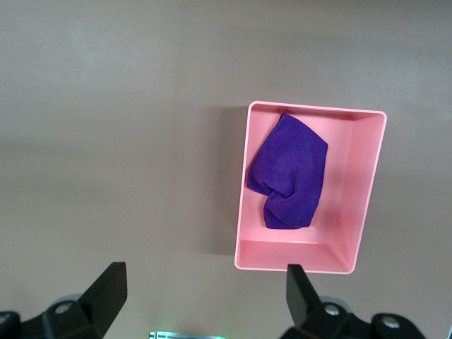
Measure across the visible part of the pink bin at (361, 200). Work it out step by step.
Actual size ≈ 25.2 cm
Opposite edges: (242, 184), (370, 195)
Size in the image = √((370 - 242)² + (195 - 184)²) = 128 px
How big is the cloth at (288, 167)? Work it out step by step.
Actual size ≈ 23.9 cm
Opposite edges: (272, 228), (301, 121)
Size in the image = √((301 - 272)² + (228 - 121)²) = 111 px
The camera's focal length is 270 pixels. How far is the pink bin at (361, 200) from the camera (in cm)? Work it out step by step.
Depth = focal length × actual size / size in the image = 270 × 25.2 / 128 = 53.2 cm
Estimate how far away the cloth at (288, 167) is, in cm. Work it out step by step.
Depth = focal length × actual size / size in the image = 270 × 23.9 / 111 = 58.1 cm
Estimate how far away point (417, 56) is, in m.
0.537
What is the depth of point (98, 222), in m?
0.610
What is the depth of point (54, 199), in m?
0.594
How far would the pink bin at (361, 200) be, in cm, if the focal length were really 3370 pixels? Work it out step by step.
Depth = focal length × actual size / size in the image = 3370 × 25.2 / 128 = 663.5 cm
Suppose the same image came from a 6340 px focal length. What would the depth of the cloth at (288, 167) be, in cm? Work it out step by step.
Depth = focal length × actual size / size in the image = 6340 × 23.9 / 111 = 1365.1 cm
